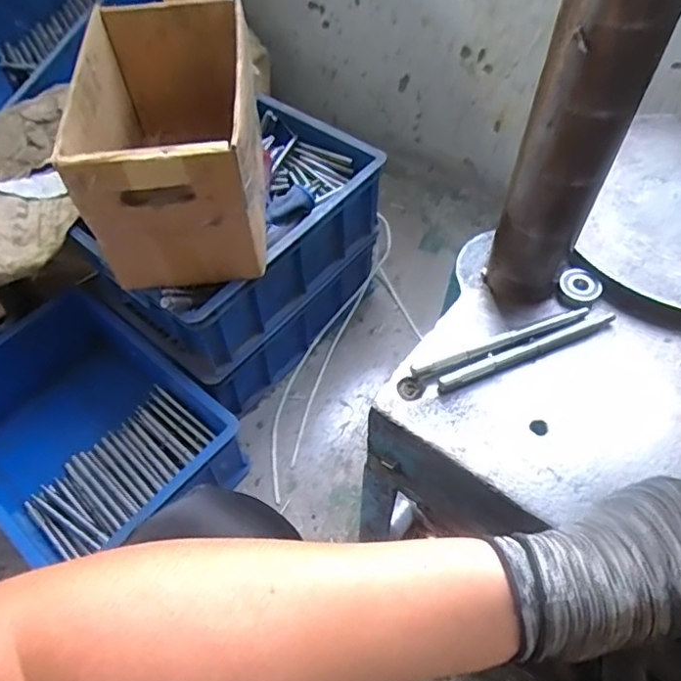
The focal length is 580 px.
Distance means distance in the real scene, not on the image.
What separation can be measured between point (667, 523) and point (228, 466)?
26.90 inches

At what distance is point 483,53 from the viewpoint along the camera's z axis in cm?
103.3

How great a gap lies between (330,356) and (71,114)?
1.767 ft

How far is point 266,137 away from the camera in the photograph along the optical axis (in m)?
0.948

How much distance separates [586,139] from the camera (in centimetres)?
38.8

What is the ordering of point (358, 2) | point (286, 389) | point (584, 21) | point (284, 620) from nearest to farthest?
point (284, 620) < point (584, 21) < point (286, 389) < point (358, 2)

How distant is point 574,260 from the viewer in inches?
20.43

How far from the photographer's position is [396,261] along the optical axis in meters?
1.117

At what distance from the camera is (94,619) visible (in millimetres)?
249

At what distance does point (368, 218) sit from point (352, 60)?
484mm

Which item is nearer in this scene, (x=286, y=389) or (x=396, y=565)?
(x=396, y=565)

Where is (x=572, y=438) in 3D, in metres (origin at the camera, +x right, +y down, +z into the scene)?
(0.176, 0.075, 0.440)

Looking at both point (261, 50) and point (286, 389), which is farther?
point (261, 50)

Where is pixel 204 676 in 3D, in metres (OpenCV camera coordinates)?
(-0.059, 0.146, 0.247)

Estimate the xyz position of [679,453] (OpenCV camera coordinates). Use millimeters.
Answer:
(250, 84, 429)

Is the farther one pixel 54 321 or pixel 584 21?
pixel 54 321

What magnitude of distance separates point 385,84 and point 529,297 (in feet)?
2.832

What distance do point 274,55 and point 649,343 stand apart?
1.134 m

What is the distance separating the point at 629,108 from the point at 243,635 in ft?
1.250

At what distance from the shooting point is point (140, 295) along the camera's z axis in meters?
0.745

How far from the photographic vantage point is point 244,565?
0.912 feet

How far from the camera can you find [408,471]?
0.496 metres

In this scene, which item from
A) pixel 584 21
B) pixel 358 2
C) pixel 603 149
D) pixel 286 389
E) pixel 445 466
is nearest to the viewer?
pixel 584 21
